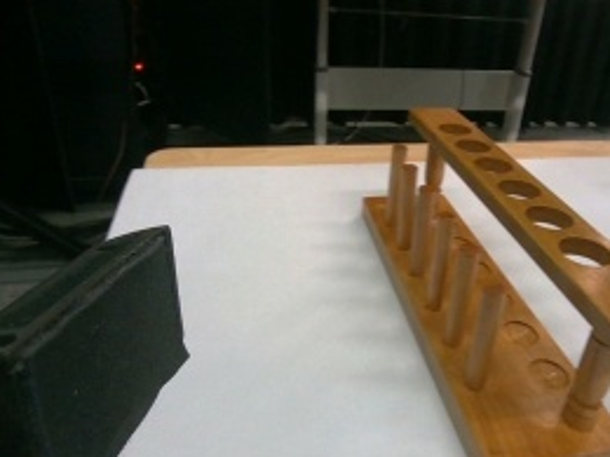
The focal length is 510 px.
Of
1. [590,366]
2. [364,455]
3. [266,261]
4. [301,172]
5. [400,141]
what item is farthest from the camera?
[400,141]

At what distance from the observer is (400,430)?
229mm

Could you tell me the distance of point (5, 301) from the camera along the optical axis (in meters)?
1.300

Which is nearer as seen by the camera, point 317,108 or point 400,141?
point 317,108

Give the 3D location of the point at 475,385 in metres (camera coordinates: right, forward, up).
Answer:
(0.078, 0.226, -0.073)

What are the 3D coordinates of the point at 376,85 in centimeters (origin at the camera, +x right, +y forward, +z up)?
(25.8, 179.8, 51.0)

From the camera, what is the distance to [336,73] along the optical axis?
69.66 inches

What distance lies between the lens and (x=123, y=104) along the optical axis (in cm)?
143.2

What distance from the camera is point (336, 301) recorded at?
0.310 metres

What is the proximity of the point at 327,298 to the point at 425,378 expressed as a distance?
3.22 inches

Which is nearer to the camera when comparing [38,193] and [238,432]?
[238,432]

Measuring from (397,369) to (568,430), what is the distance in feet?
0.285

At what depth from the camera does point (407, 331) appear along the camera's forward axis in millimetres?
286

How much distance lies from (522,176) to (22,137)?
134.3cm

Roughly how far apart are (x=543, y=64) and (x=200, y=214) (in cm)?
233.1

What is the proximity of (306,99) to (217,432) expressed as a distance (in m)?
2.213

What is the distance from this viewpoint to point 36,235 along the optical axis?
1.342 m

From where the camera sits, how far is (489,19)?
206.4cm

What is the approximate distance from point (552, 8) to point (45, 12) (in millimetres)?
1952

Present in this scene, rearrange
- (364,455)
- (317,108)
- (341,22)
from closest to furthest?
(364,455), (317,108), (341,22)

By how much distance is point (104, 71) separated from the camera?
1.371m

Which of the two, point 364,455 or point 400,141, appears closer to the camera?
point 364,455

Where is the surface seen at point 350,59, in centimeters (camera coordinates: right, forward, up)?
(19.3, 209.8, 69.8)
